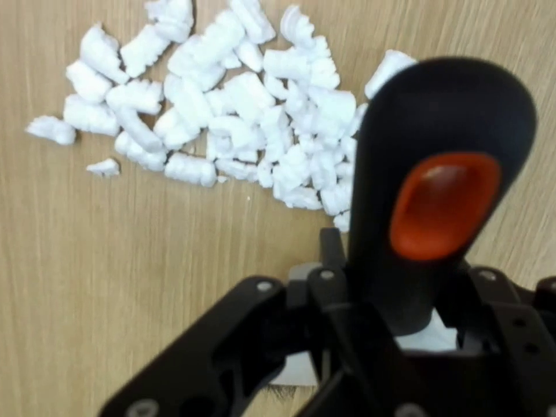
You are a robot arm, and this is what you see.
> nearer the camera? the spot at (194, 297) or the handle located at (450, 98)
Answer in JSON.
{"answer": "handle located at (450, 98)"}
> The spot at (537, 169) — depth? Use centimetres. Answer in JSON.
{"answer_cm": 25.5}
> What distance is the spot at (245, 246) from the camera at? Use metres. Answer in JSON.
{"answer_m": 0.283}
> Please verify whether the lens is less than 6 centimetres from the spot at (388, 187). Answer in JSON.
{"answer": false}
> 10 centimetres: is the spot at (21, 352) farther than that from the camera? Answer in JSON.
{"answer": true}
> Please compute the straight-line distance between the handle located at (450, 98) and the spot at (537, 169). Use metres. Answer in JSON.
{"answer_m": 0.221}
